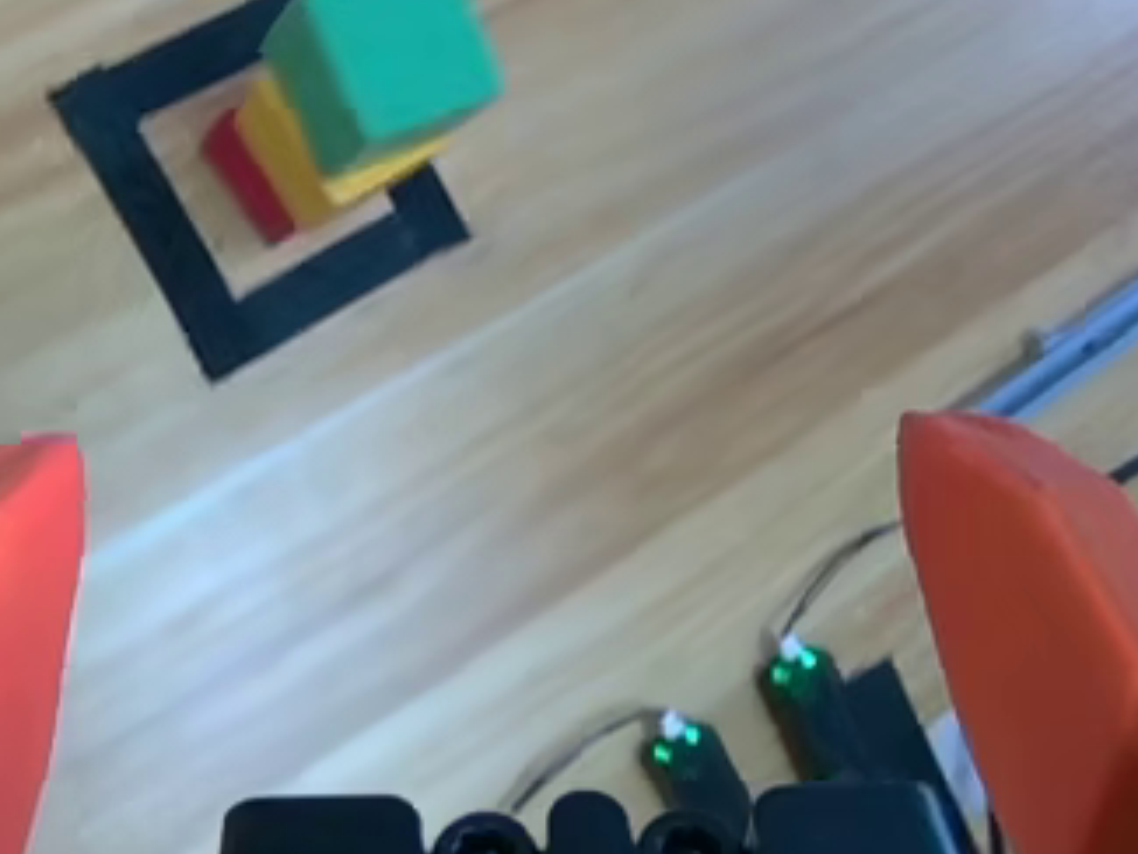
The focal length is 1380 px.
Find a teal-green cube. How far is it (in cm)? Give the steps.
Location: (379, 54)
Opposite edges: (289, 93), (478, 20)
Apparent span = √((478 - 289)² + (93 - 20)²) = 203 px
Actual span ≈ 5.0 cm
Depth = focal length · actual span / apparent span = 1380 · 5.0 / 203 = 34.0 cm
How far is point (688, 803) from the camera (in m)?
0.450
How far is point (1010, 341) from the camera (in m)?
0.527
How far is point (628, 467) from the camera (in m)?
0.471
